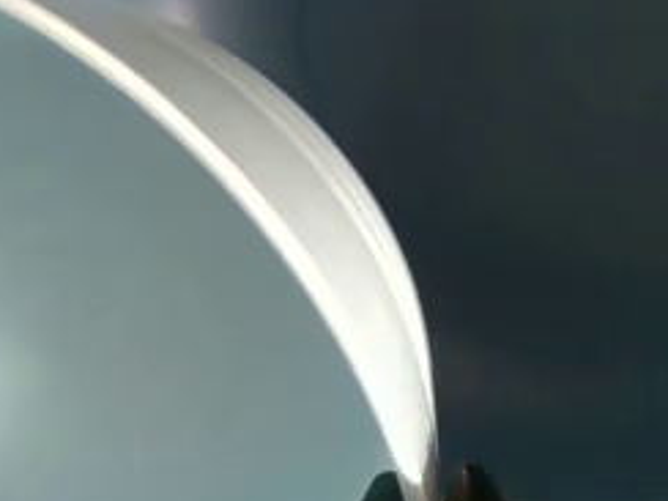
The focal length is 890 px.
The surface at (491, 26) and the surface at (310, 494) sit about 0.130m from each other.
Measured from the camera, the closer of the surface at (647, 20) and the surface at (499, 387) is the surface at (647, 20).
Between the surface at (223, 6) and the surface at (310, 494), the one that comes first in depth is the surface at (310, 494).
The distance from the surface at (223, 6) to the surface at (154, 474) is 0.130m.
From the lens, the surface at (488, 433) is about 0.226m away.
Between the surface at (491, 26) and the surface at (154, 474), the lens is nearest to the surface at (154, 474).
